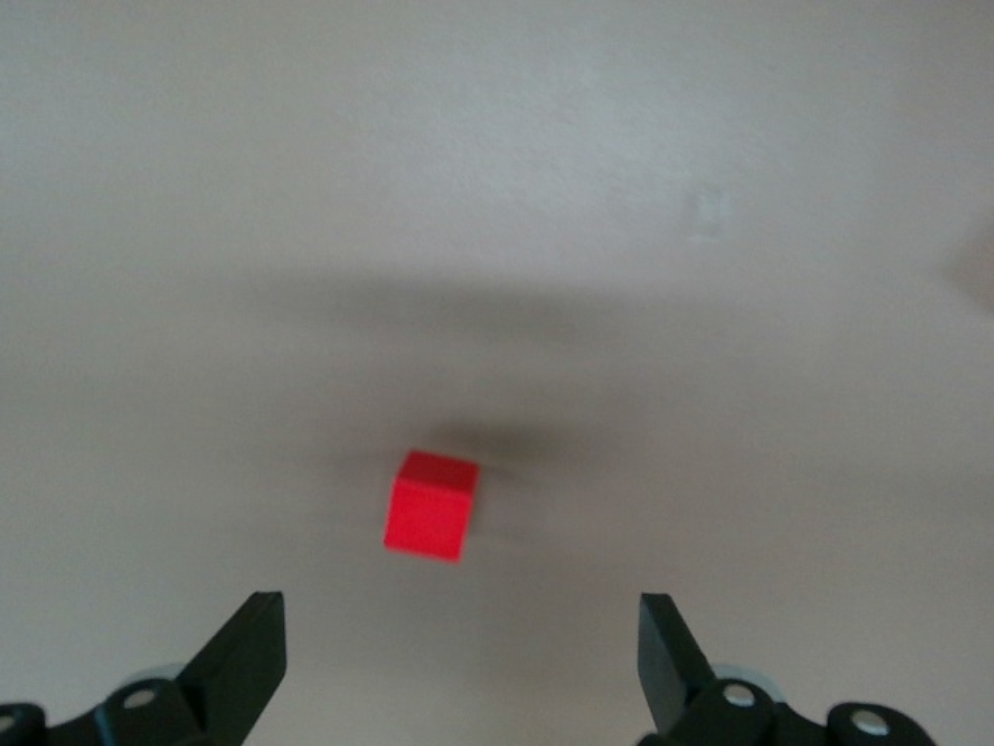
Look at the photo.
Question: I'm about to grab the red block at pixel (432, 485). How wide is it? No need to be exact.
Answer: About 49 mm, judging by the image.

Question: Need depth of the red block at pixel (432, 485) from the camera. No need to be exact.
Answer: Roughly 375 mm from the viewpoint.

